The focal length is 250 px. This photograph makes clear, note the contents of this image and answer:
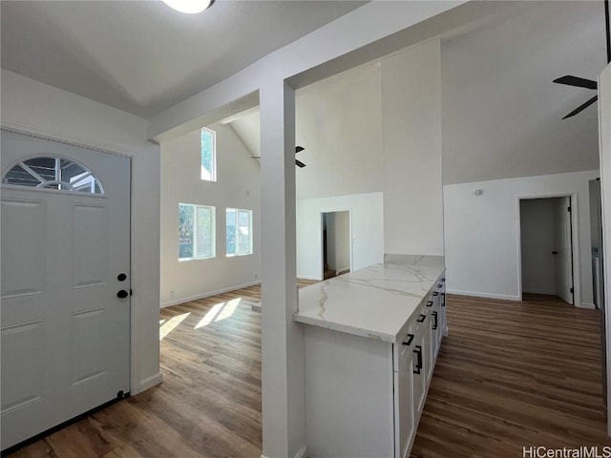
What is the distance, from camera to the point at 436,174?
3.23 m

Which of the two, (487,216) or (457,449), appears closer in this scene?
(457,449)

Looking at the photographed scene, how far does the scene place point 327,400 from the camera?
1465 mm

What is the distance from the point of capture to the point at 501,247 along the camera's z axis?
496 centimetres

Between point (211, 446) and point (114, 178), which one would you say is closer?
point (211, 446)

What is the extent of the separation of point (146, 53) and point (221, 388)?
2637 millimetres

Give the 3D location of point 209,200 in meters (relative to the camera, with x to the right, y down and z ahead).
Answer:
(-2.19, -0.64, 5.77)

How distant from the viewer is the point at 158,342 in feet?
7.86

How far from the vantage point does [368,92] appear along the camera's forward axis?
446 centimetres

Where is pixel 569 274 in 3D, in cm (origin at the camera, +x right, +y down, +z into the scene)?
(482, 83, 462)

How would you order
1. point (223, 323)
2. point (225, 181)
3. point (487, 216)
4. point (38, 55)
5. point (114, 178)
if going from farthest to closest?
point (225, 181)
point (487, 216)
point (223, 323)
point (114, 178)
point (38, 55)

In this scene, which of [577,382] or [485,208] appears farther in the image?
[485,208]

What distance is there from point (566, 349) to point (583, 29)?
353 cm

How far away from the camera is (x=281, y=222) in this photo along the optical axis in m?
1.43

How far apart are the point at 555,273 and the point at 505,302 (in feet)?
5.27

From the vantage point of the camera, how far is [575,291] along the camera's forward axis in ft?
14.7

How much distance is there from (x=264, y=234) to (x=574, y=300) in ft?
19.6

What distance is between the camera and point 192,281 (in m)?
5.34

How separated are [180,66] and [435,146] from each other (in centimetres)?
294

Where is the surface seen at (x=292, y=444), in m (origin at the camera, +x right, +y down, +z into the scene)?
(-0.07, 1.22, 1.43)

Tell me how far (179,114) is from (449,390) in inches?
128

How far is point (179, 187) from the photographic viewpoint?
5.14 m

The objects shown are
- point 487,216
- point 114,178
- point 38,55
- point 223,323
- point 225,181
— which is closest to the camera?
point 38,55
